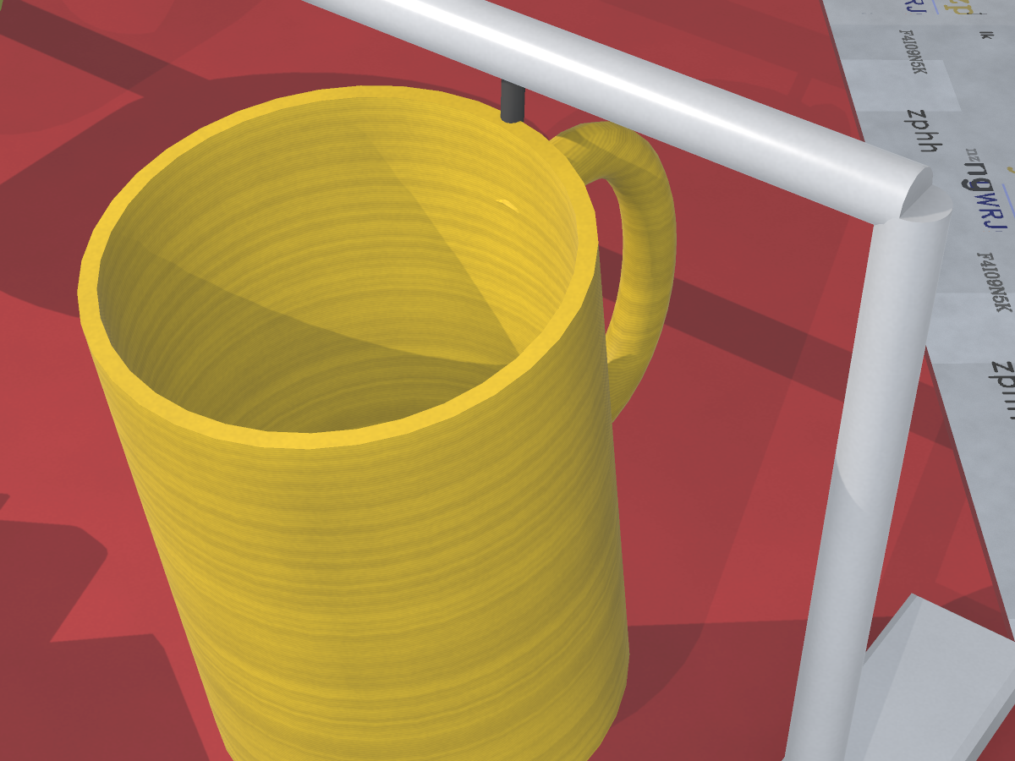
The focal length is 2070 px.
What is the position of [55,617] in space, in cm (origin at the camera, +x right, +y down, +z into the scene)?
(-9.9, 5.2, 45.5)

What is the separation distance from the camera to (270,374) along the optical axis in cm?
37.9

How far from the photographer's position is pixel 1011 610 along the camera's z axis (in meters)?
1.54

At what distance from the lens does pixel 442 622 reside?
1.055 ft

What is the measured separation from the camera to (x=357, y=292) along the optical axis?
373mm

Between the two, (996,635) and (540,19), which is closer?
(996,635)

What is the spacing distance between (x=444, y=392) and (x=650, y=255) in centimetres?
4.7

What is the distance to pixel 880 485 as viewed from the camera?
12.79 inches

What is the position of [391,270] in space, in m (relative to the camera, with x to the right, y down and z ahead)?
(-0.021, -0.020, 0.370)

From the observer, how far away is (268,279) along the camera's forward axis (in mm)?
364

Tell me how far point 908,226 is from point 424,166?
92 millimetres

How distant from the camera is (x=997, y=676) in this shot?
43.2 centimetres

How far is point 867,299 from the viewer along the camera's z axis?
1.002 ft

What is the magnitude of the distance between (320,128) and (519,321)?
0.05 meters

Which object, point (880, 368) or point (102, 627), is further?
point (102, 627)

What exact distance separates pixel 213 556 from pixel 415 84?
1.089 feet

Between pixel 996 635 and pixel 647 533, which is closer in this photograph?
pixel 996 635

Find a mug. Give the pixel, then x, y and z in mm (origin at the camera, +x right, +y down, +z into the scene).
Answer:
[365, 319], at (-26, -11, 378)
